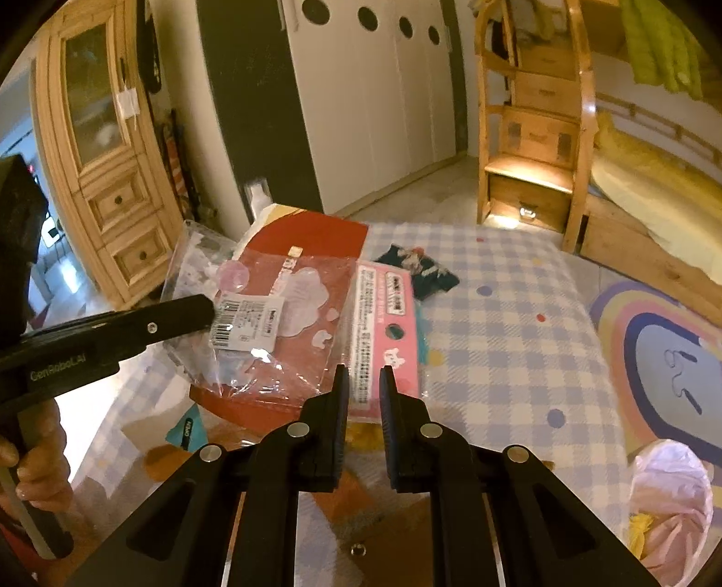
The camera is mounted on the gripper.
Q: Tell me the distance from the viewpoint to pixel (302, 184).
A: About 46 inches
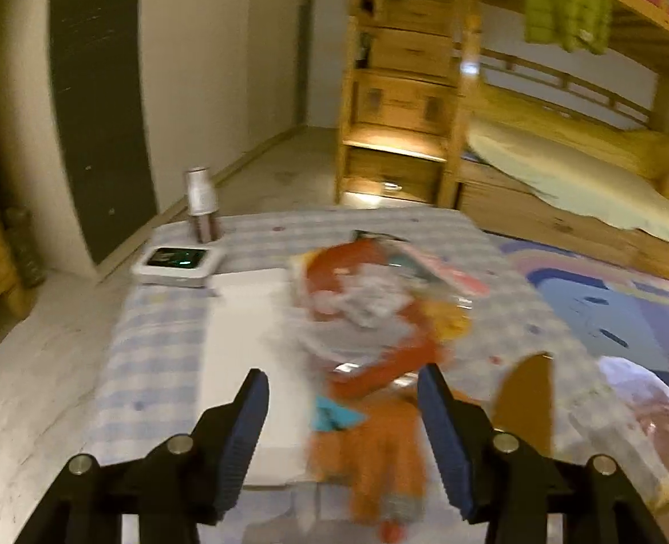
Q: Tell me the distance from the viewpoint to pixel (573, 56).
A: About 72 inches
